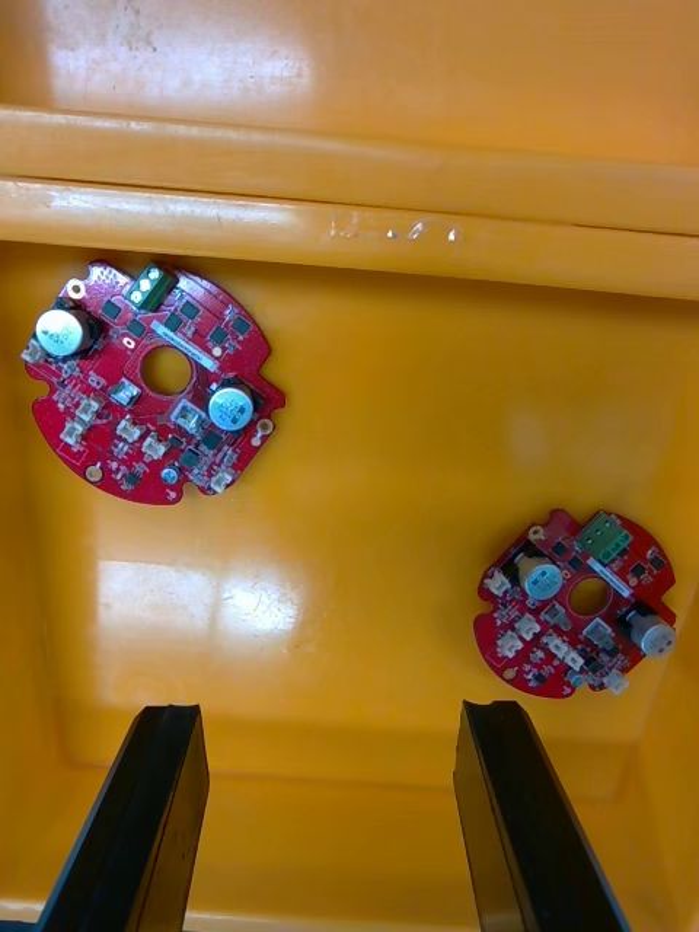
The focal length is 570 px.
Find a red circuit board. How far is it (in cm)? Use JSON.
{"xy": [640, 568], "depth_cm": 24.8}
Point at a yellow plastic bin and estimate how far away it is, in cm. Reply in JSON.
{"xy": [567, 201], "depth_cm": 13.9}
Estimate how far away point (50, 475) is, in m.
0.239
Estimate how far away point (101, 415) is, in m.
0.217
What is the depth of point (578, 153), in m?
0.192
